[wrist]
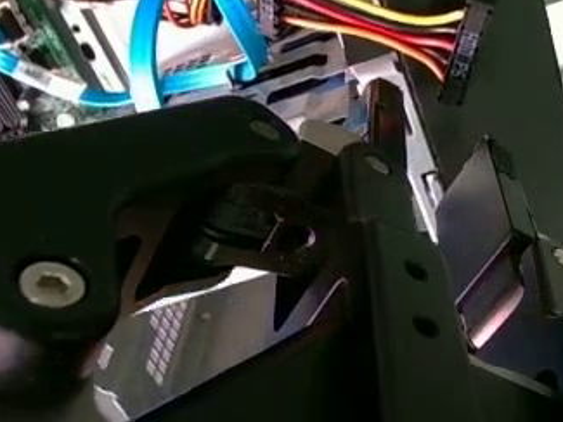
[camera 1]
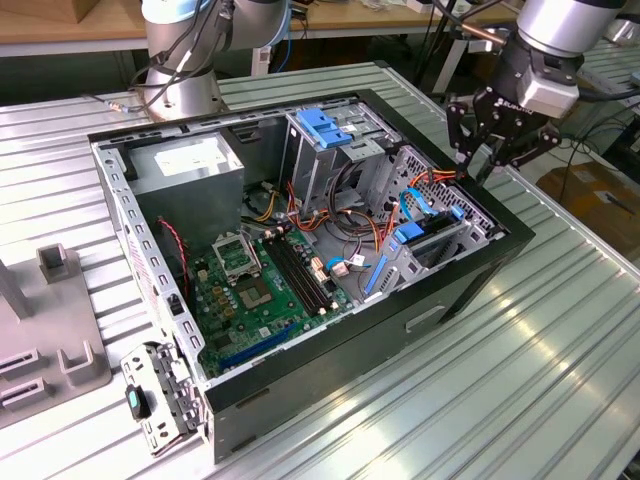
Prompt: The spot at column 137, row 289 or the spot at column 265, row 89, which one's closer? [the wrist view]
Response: spot at column 137, row 289

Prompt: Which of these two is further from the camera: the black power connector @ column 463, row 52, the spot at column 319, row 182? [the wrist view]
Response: black power connector @ column 463, row 52

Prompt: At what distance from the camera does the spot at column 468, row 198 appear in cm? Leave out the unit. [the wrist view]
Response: 14.1

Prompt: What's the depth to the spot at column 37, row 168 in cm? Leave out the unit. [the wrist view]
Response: 8.8

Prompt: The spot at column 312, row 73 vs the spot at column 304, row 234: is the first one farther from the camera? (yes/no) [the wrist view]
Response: Yes

